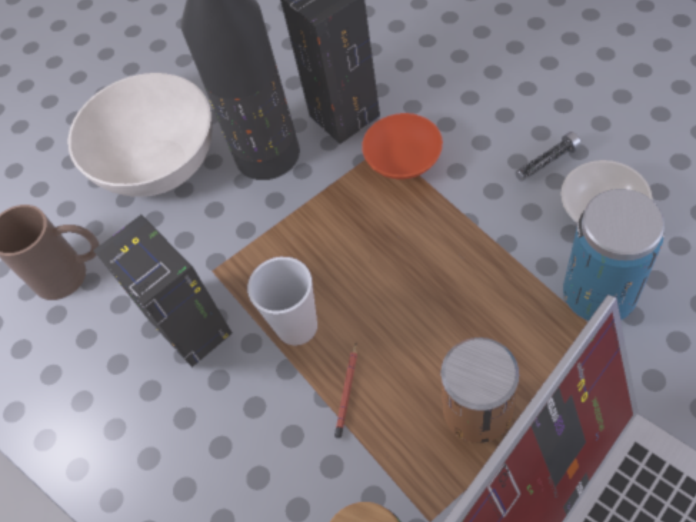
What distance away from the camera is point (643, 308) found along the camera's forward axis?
2.824 ft

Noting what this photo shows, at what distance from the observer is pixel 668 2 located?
1.093m

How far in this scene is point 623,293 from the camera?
791 millimetres

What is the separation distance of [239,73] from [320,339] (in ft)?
1.015

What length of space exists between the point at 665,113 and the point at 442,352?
0.444m

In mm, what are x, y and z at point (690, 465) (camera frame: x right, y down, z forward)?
(342, 204, 756)

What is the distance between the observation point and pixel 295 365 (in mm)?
879

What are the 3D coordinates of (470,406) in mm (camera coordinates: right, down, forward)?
(115, 136, 717)

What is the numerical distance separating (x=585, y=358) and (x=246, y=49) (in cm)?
47.3

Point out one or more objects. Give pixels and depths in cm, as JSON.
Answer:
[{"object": "cup", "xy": [282, 293], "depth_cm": 88.2}, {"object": "can", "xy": [479, 389], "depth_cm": 72.2}, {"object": "bolt", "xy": [546, 158], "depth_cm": 95.9}]

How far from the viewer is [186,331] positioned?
839mm

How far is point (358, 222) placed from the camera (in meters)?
0.967

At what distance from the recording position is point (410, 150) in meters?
1.008

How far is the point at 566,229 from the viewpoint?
0.925 meters
